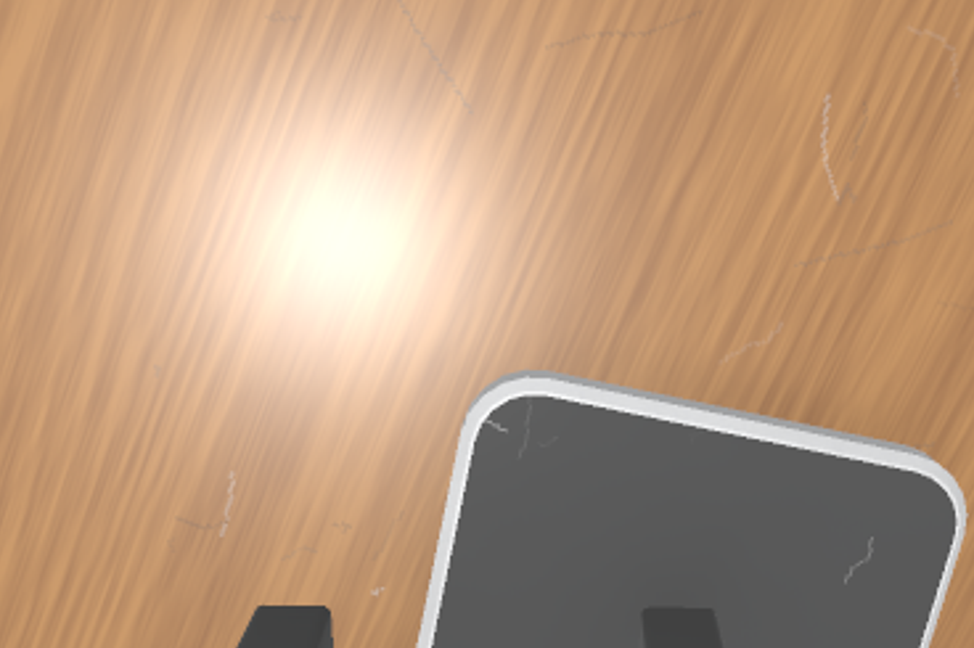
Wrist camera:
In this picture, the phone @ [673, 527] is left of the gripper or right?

right

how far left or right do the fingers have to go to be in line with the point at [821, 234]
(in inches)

right: 1.8

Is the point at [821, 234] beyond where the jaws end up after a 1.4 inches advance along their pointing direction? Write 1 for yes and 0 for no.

0

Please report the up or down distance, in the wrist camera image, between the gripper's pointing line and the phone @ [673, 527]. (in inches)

up: 0.5

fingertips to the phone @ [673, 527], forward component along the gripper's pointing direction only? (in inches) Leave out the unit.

0.3

